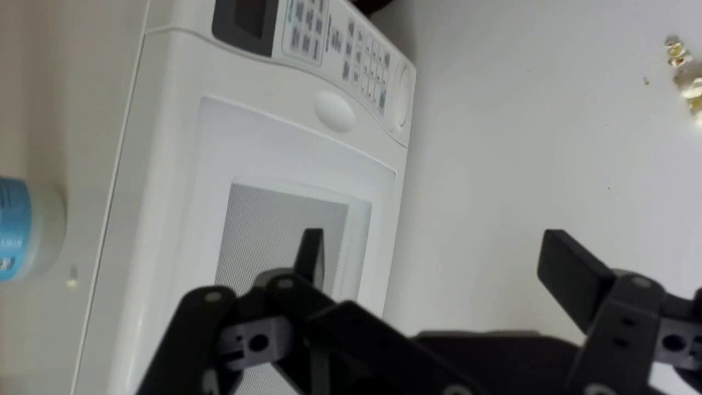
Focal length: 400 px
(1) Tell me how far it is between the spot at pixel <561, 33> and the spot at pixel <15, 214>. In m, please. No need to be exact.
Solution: 0.49
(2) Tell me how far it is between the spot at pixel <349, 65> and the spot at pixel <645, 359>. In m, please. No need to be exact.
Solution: 0.32
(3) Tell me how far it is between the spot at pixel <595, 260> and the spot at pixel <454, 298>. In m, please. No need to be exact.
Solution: 0.31
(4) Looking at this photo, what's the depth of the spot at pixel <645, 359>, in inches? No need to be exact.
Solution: 3
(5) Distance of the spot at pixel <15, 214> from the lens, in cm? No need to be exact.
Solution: 27
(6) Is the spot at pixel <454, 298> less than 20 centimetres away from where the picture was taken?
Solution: no
